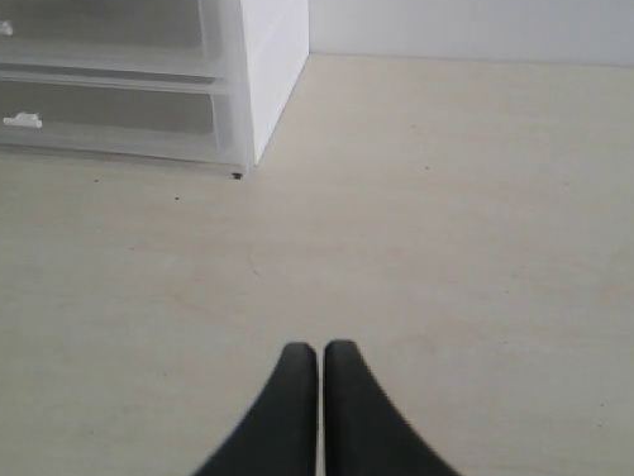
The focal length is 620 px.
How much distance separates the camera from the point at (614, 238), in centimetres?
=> 41.5 cm.
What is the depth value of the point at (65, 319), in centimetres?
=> 37.0 cm.
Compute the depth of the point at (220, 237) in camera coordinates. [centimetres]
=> 42.6 cm.
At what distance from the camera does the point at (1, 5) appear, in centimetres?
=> 44.6 cm.
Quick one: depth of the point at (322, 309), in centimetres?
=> 37.1 cm.
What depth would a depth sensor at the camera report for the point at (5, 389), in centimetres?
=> 33.1 cm.
